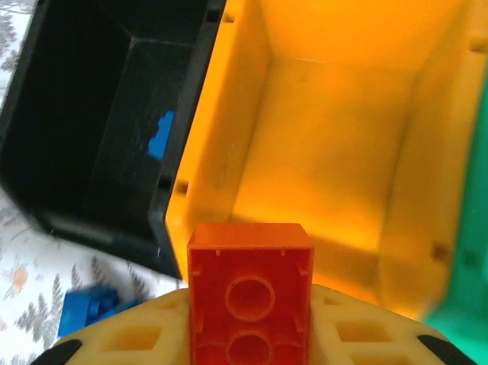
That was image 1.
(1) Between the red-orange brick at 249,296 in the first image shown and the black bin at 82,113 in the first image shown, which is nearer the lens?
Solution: the red-orange brick
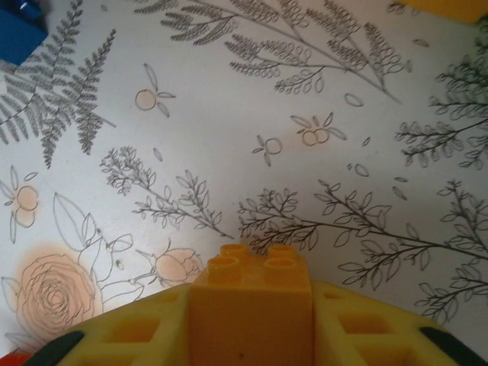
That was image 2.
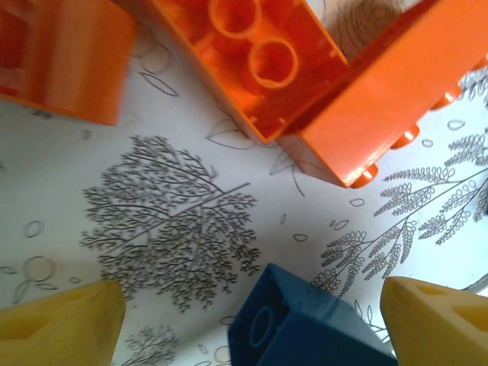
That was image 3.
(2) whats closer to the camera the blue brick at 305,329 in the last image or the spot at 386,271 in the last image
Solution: the blue brick at 305,329 in the last image
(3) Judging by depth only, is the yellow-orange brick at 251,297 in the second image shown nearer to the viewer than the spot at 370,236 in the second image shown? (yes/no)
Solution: yes
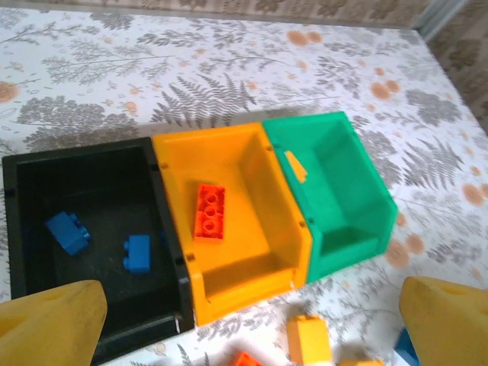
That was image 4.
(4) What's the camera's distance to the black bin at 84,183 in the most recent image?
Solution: 30.2 centimetres
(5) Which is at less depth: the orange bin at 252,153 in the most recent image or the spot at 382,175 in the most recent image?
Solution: the orange bin at 252,153 in the most recent image
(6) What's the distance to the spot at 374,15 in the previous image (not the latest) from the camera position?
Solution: 10.1 centimetres
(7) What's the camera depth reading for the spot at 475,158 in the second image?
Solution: 9.3 centimetres
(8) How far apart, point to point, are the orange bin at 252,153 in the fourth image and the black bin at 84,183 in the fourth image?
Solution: 18.1 centimetres
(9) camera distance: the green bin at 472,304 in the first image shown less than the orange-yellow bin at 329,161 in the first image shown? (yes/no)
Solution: yes
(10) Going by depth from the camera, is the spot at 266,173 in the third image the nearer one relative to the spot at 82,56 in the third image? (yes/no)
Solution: no
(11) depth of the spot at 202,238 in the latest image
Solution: 31.1 centimetres
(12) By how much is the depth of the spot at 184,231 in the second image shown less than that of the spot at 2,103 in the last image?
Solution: 22.7 centimetres
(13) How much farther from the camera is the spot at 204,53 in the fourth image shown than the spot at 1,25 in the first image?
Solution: 16.4 centimetres
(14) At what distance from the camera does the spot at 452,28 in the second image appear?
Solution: 9.3 centimetres
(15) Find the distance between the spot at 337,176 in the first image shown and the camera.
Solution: 20.6 centimetres
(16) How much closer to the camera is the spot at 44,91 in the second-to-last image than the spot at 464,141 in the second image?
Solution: 2.1 centimetres
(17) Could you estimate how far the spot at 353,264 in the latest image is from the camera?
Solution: 34.5 centimetres
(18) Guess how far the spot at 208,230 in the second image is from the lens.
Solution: 11.0 centimetres
